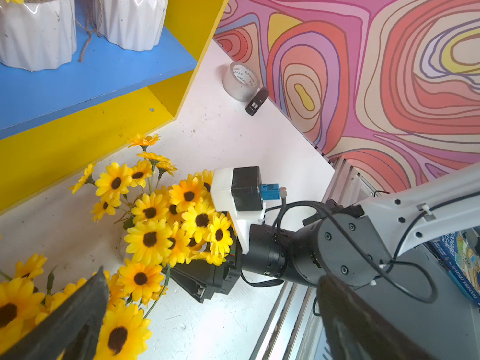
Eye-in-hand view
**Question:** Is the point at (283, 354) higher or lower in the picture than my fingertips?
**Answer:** Lower

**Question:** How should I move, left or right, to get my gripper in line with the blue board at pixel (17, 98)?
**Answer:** Left

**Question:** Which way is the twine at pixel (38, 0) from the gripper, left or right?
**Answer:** Left

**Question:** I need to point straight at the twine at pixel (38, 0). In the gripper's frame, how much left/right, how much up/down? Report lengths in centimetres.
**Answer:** Left by 14.5 centimetres, up by 12.0 centimetres

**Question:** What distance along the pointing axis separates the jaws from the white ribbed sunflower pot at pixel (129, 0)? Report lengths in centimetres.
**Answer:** 23.9 centimetres

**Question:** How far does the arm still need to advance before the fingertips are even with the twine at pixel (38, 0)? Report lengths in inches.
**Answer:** 6.2 inches

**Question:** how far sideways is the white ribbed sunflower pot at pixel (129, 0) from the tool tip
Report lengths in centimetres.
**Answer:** Left by 9.4 centimetres

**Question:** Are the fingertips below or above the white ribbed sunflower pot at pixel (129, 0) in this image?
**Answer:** Below

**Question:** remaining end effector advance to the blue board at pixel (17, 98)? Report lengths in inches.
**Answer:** 5.7 inches

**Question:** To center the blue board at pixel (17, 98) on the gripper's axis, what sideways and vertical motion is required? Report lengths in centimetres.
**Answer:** Left by 18.2 centimetres, up by 4.6 centimetres

